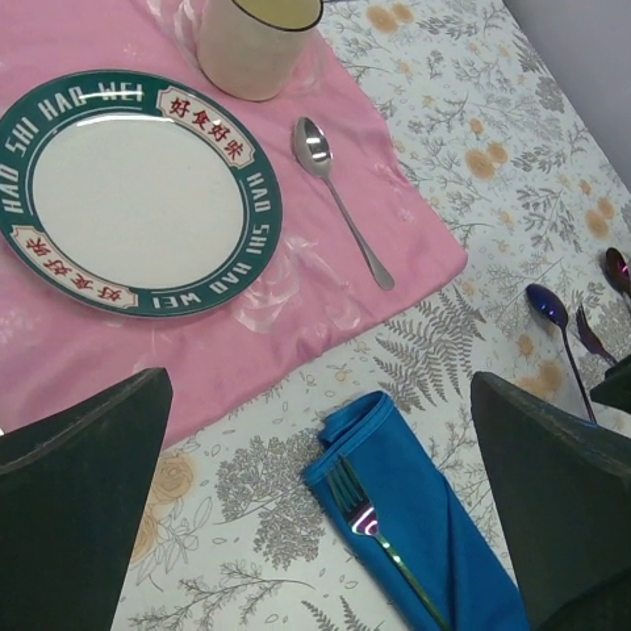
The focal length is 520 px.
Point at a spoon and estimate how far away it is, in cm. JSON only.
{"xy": [312, 150], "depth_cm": 44.7}
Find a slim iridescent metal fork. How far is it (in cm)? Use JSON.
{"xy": [352, 500], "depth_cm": 35.9}
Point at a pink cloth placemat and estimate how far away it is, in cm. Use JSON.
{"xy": [34, 351], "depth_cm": 31.3}
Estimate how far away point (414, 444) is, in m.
0.383
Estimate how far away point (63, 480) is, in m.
0.090
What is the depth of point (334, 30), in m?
0.544
